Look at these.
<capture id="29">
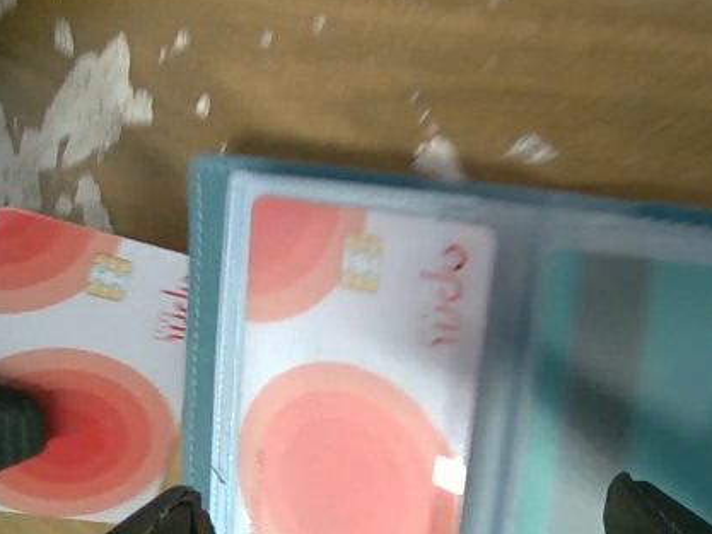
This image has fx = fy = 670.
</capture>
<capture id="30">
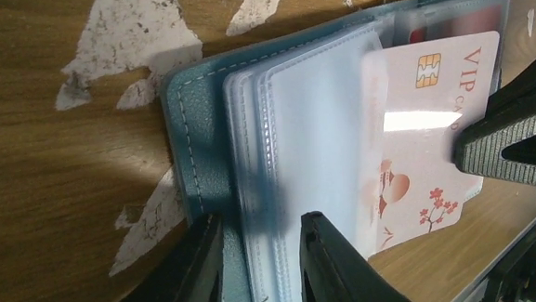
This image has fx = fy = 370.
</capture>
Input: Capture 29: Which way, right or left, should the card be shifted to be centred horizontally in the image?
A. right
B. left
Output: A. right
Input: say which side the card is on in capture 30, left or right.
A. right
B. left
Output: A. right
